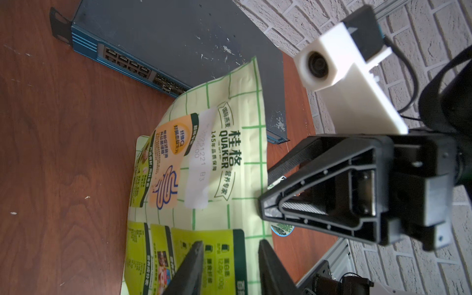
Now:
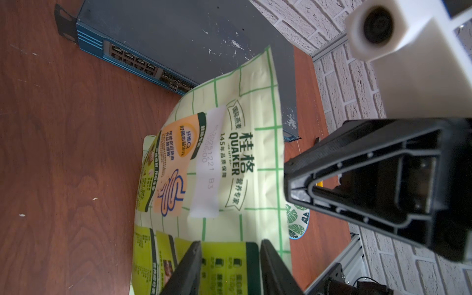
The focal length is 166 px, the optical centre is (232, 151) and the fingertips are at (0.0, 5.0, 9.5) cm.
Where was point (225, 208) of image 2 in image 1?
[214, 199]
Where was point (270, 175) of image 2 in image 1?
[254, 168]
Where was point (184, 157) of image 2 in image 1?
[178, 154]
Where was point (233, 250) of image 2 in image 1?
[221, 237]
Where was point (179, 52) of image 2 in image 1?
[172, 56]
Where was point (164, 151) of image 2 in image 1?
[158, 149]
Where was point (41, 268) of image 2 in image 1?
[33, 266]
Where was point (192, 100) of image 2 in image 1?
[185, 102]
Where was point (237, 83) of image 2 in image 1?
[227, 87]
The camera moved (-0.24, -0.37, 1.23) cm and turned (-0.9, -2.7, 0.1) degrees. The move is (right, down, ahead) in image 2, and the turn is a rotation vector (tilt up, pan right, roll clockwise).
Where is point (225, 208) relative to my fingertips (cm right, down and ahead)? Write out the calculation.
Match in image 1: (214, 199)
Lens distortion: small
Without the rotation = (214, 199) rotated by (0.9, 2.7, -0.1) degrees = (222, 196)
Parallax in y = 196 - 208 = -12 px
Pixels from centre = 196 - 151 = 45 px
Depth = (focal length * move down - pixels from centre * move ahead) / parallax = (166 * (-0.37) - 45 * 1.23) / (-12) = (-61.42 - 55.35) / (-12) = -116.77 / (-12) = 9.7 cm
Right of the camera: about -0.4 cm
Down from the camera: about 3.1 cm
Offset = (right, down, depth) - fingertips = (-0.4, 3.1, 9.7) - (0.0, 5.0, 9.5) = (-0.4, -1.9, 0.2) cm
Between the fingers? maybe
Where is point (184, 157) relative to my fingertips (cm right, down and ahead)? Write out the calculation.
Match in image 1: (178, 154)
Lens distortion: small
Without the rotation = (178, 154) rotated by (0.9, 2.7, -0.1) degrees = (187, 151)
Parallax in y = 151 - 157 = -6 px, too small to triangulate
Depth: about 12.2 cm
Right of the camera = (x - centre x) * depth / focal length = (184 - 232) * 12.2 / 166 = -3.5 cm
Down from the camera = (y - centre y) * depth / focal length = (157 - 151) * 12.2 / 166 = 0.4 cm
Offset = (right, down, depth) - fingertips = (-3.5, 0.4, 12.2) - (0.0, 5.0, 9.5) = (-3.5, -4.6, 2.7) cm
Between the fingers? no
